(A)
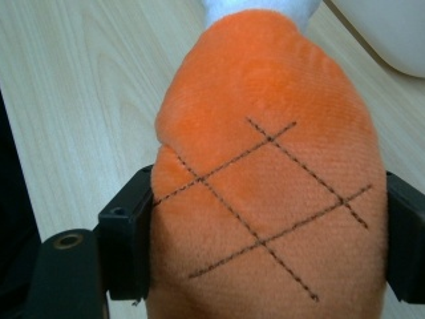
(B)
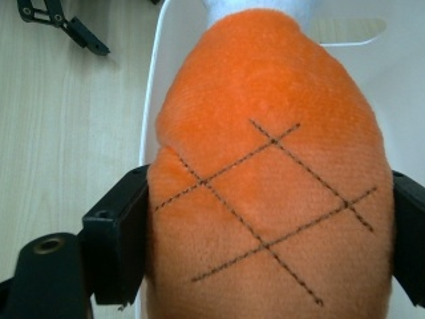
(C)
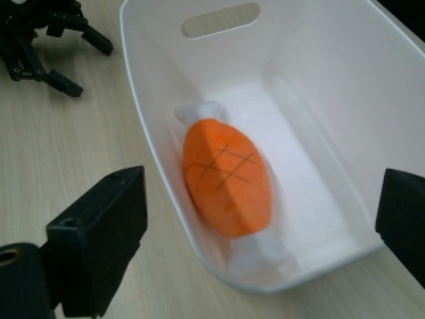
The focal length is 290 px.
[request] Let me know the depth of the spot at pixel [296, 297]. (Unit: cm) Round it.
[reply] 26 cm
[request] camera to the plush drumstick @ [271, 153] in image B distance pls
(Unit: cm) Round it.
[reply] 7 cm
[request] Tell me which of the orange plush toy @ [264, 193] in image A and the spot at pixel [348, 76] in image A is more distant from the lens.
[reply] The spot at pixel [348, 76] in image A
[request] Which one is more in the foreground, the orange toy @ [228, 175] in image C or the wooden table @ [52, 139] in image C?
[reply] The orange toy
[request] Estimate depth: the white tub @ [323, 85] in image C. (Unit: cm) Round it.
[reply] 32 cm
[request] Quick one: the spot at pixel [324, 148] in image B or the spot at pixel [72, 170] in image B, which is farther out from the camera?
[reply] The spot at pixel [72, 170] in image B
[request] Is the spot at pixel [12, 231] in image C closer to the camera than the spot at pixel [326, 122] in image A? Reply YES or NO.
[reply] NO
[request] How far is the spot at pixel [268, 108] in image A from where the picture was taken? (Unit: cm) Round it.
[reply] 7 cm
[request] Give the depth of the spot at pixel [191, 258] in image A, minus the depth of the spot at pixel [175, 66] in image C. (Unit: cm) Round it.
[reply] -25 cm
